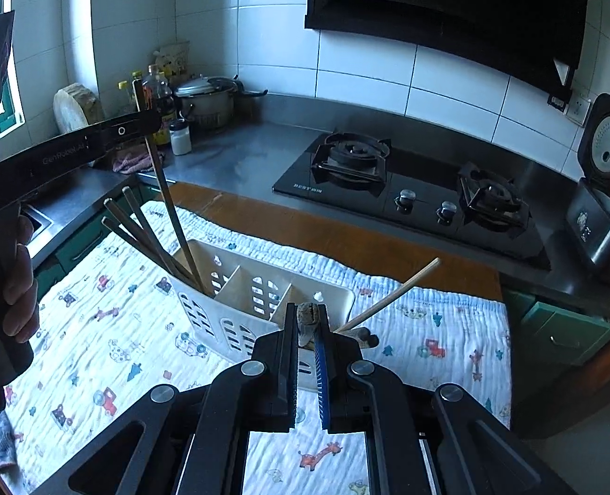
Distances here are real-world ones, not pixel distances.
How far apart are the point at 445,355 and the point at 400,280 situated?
159 mm

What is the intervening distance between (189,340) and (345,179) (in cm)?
55.5

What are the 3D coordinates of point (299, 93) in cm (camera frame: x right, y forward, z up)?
(-1.9, 96.5, 56.9)

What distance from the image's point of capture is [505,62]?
0.58 m

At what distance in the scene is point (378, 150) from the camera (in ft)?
2.57

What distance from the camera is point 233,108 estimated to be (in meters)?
1.00

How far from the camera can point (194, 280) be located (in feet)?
1.01

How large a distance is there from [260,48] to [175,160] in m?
0.54

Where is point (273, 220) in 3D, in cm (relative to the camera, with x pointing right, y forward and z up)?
(-6.3, 58.4, 5.4)

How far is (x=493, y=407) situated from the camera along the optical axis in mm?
301

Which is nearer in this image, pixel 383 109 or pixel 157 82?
pixel 157 82

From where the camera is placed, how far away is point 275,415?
6.3 cm

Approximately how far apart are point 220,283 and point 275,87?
905 millimetres

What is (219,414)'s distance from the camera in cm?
5.7

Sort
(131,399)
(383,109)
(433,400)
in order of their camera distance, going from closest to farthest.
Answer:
(433,400), (131,399), (383,109)

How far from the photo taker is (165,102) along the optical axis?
0.78 metres

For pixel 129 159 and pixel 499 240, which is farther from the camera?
pixel 129 159
